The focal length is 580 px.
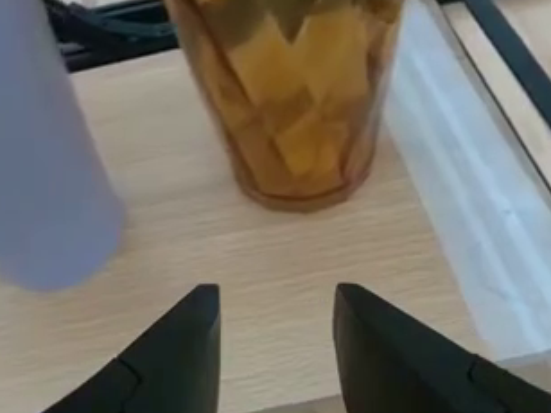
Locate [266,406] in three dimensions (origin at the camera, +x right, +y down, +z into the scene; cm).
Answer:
(-0.4, 6.9, 20.0)

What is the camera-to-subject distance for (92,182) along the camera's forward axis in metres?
0.216

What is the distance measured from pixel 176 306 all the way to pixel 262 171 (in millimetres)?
138

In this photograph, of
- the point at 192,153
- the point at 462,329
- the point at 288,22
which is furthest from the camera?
the point at 192,153

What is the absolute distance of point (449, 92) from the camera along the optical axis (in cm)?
27.4

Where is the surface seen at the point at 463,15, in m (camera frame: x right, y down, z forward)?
(0.095, -0.097, 0.303)

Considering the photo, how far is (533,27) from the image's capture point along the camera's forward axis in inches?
20.08

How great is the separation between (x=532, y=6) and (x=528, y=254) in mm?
382

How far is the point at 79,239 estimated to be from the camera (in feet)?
0.724

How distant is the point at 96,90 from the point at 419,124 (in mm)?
165

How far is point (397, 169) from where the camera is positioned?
25.2cm

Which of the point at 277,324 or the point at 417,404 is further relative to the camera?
the point at 277,324

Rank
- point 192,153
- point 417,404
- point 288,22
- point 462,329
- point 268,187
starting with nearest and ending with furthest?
point 417,404
point 288,22
point 462,329
point 268,187
point 192,153

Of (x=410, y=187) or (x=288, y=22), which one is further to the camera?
(x=410, y=187)

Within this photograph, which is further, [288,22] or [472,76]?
[472,76]

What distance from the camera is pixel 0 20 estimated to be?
147 millimetres

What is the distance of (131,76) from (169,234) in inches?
4.17

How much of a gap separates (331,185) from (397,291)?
0.160 ft

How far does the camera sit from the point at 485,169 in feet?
0.812

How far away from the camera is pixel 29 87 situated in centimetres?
16.6

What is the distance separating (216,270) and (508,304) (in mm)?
109

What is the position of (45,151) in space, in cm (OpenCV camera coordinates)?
(-7.5, -1.8, 18.3)

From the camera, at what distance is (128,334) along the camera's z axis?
0.219 meters
